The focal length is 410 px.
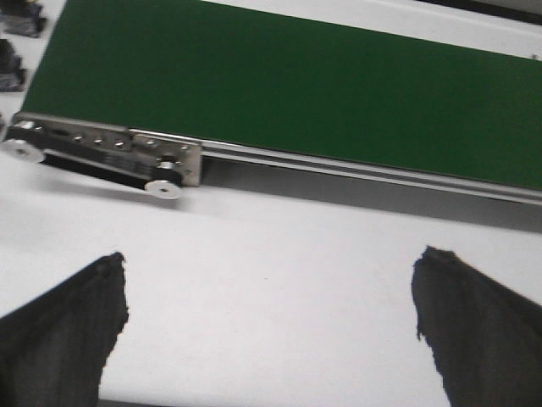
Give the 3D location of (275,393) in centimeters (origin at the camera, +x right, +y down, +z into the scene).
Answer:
(0.3, 14.9, 29.8)

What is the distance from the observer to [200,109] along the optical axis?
0.319 metres

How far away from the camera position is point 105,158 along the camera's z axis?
302mm

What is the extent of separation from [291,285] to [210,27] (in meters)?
0.230

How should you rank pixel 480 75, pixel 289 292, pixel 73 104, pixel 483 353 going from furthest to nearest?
1. pixel 480 75
2. pixel 289 292
3. pixel 73 104
4. pixel 483 353

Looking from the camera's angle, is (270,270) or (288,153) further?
(270,270)

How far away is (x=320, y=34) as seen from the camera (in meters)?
0.380

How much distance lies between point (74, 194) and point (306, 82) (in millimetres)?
213

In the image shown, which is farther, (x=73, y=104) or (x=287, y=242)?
(x=287, y=242)

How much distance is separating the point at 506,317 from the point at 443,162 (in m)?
0.279

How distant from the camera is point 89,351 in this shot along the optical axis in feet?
0.282

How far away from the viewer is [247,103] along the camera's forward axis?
330 mm

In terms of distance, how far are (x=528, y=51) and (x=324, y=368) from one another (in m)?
0.470

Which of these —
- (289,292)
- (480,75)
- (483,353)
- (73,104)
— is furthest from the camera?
(480,75)

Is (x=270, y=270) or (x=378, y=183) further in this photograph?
(x=378, y=183)

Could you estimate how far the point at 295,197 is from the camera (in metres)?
0.377

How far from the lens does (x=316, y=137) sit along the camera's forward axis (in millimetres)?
324

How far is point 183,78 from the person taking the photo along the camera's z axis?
1.087 ft

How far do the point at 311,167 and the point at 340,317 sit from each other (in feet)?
0.398

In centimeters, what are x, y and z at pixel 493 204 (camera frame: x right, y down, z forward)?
(21.6, 1.9, 40.7)

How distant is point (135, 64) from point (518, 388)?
12.84 inches

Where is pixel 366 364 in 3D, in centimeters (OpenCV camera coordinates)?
(7.2, 13.6, 31.7)

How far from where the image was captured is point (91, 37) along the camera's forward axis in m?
0.336
